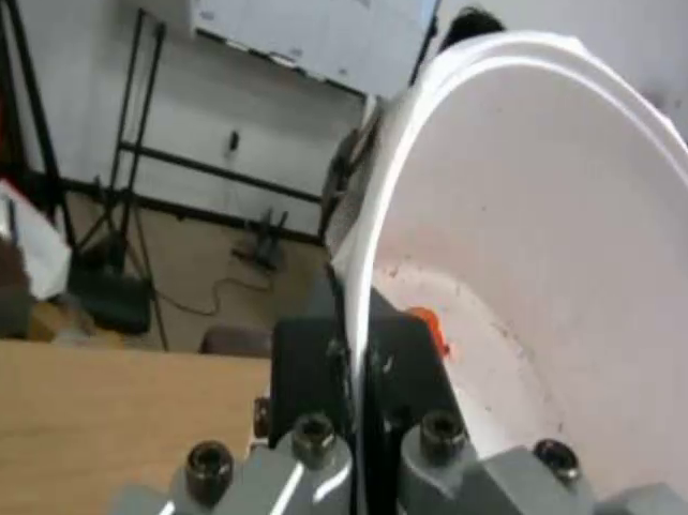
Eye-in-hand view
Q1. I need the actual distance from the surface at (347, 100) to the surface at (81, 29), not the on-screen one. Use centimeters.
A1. 150.9 centimeters.

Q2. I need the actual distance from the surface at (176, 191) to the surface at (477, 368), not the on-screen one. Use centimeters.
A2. 289.0 centimeters.

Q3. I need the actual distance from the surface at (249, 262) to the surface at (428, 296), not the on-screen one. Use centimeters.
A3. 285.6 centimeters.

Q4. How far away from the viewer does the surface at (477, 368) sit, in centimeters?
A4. 22.9 centimeters.

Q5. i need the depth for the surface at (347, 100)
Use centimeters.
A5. 325.3 centimeters.

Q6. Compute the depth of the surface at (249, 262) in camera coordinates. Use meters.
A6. 3.020 meters.

